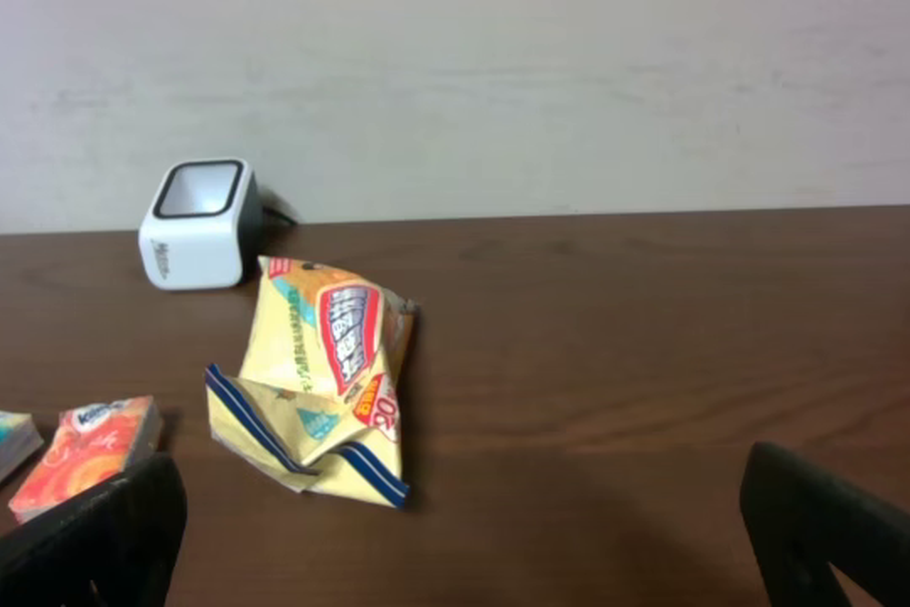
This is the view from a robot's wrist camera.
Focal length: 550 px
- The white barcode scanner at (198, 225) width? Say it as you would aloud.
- Eleven centimetres.
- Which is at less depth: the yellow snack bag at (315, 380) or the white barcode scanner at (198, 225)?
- The yellow snack bag.
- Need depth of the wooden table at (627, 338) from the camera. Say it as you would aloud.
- Forty-one centimetres.
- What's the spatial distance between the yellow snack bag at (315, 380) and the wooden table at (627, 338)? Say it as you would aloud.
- Twenty-three centimetres.
